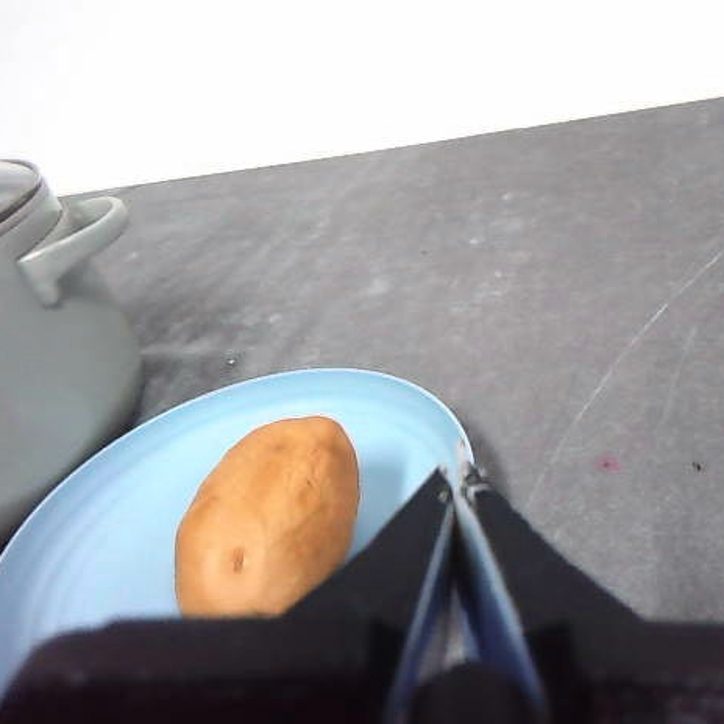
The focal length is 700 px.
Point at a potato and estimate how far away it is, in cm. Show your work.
Pixel: (266, 528)
Edges: (184, 516), (354, 516)
Apparent span = 354 - 184 = 170 px
True span ≈ 6.1 cm
Distance from the camera = focal length × true span / apparent span = 700 × 6.1 / 170 = 25.1 cm
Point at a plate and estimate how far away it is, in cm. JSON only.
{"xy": [89, 560], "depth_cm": 30.9}
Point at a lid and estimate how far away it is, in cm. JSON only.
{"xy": [10, 178], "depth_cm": 37.6}
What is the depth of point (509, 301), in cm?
44.3
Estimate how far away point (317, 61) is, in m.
0.75
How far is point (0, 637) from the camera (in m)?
0.26
